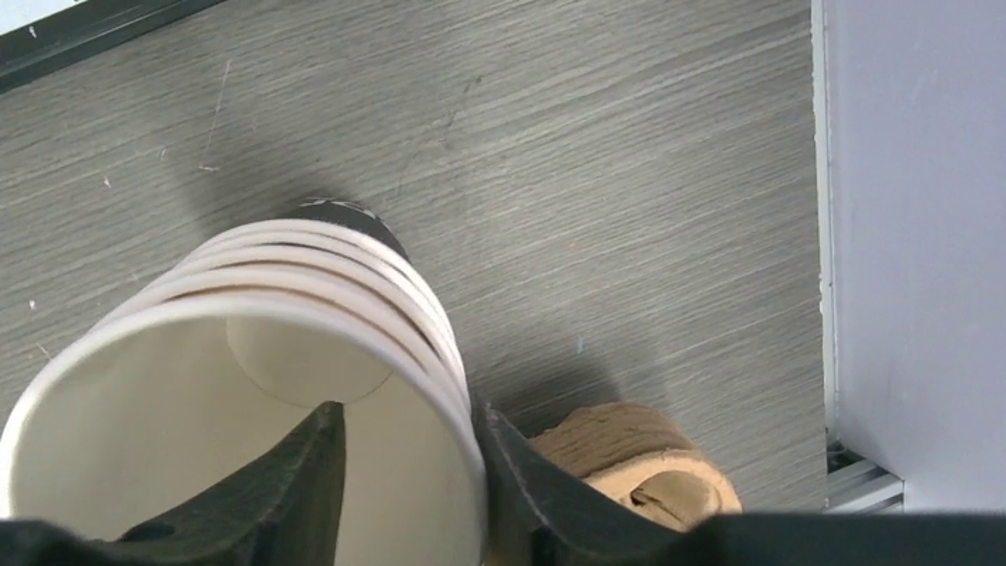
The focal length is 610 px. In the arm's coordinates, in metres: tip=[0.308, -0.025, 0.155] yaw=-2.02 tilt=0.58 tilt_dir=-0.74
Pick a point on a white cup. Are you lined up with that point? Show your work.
White cup: at (241, 342)
Going straight down, the gripper lands at: (355, 289)
Error right in the image ≈ -0.045 m
Error up in the image ≈ 0.001 m
Image right, in the arm's axes = (cos(yaw), sin(yaw)) = (cos(-2.02), sin(-2.02)) = (-0.434, -0.901)
Image up, in the arm's axes = (-sin(yaw), cos(yaw)) = (0.901, -0.434)
Move = error right × image right + error up × image up = -0.045 × (-0.434, -0.901) + 0.001 × (0.901, -0.434) = (0.020, 0.040) m
Target = tip + move = (0.308, -0.025) + (0.020, 0.040) = (0.328, 0.015) m
Distance to move = √(0.020² + 0.040²) = 0.045 m
Lined up (within 0.02 m)? 0.045 ≥ 0.02, so no
